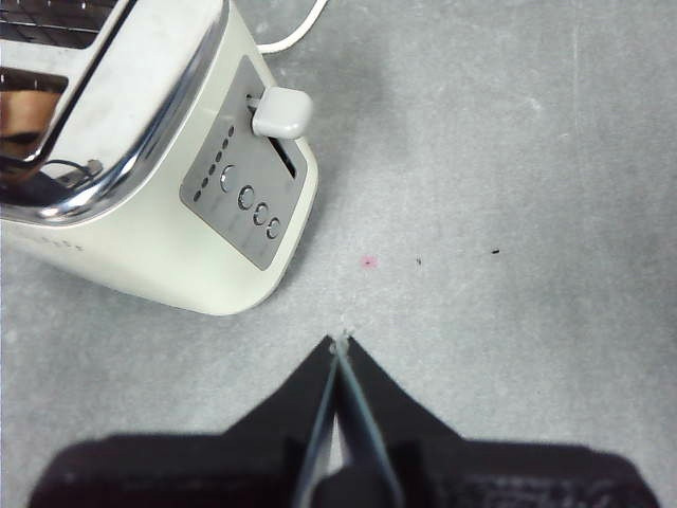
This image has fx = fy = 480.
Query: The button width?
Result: 2.9cm.
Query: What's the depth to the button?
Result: 24.4cm.
